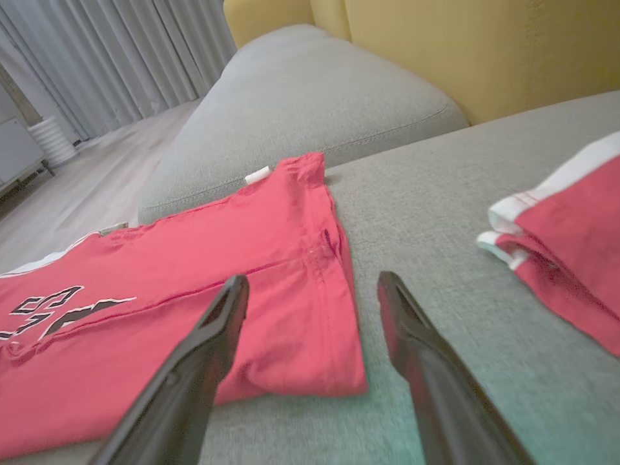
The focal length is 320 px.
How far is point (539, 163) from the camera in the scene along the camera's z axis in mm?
221

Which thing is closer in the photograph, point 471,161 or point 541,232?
point 541,232

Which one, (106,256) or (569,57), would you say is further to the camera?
(569,57)

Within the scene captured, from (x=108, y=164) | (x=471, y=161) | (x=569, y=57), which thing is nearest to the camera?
(x=471, y=161)

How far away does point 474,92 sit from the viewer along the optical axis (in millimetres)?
484

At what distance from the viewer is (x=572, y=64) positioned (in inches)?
14.87

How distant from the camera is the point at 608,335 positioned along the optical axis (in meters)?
0.114

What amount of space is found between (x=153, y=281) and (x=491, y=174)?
0.250 metres

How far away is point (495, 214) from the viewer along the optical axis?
15.5 cm

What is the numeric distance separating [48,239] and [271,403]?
5.938 feet

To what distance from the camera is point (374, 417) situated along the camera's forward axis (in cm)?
11.5

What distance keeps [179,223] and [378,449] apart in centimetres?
26.6

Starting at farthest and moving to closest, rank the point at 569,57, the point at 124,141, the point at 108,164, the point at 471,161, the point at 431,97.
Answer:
the point at 124,141
the point at 108,164
the point at 431,97
the point at 569,57
the point at 471,161

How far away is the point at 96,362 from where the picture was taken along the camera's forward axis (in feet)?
0.564

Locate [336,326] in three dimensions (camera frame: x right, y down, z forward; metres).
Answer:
(0.012, 0.042, 0.140)

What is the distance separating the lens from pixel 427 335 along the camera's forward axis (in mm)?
77

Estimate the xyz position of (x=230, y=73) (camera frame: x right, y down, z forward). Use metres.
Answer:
(-0.300, -0.600, 1.245)

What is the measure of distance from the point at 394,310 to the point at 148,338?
15.1 centimetres

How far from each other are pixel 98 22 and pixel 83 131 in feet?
3.501

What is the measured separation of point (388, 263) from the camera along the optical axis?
17.8cm

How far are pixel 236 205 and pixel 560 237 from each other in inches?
9.68

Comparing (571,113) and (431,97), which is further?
(431,97)

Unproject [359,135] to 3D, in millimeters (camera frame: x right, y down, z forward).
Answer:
(70, -137, 466)
